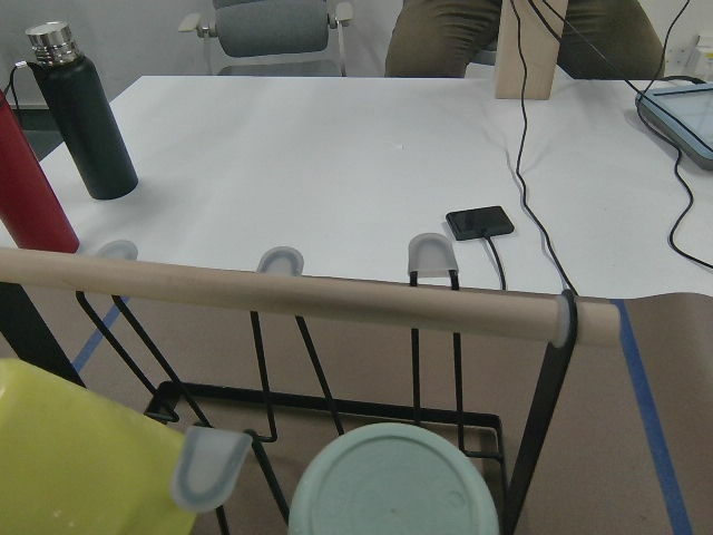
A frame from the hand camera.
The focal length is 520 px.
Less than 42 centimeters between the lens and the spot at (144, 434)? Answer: yes
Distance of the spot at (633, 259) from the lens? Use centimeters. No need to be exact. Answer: 60 centimeters
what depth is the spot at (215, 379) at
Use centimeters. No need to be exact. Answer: 37 centimeters
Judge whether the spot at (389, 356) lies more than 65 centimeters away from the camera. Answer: no
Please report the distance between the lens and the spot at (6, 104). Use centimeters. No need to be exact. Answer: 53 centimeters
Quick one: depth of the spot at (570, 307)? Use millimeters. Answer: 161 millimeters
